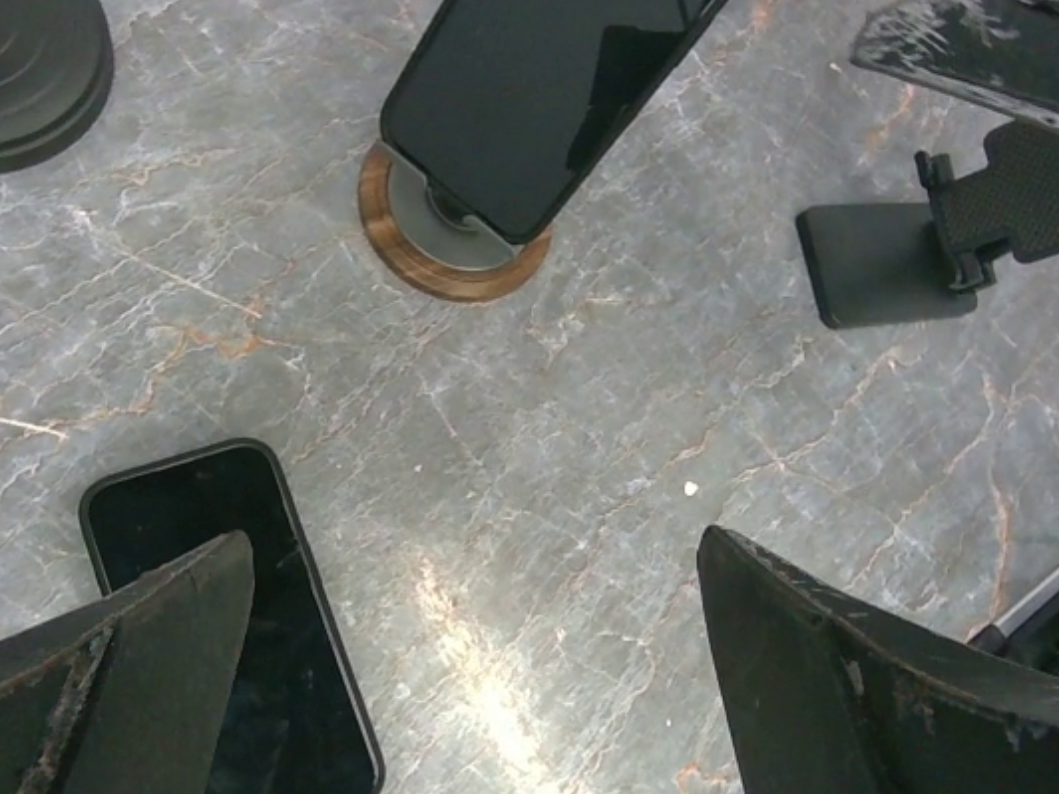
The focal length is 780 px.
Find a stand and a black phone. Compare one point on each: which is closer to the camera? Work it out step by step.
Stand: at (884, 261), depth ≈ 43.8 cm
Black phone: at (297, 767), depth ≈ 29.0 cm
Comparison: 29.0 < 43.8
Closer: black phone
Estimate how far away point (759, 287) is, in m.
0.417
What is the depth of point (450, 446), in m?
0.345
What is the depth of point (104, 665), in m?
0.092
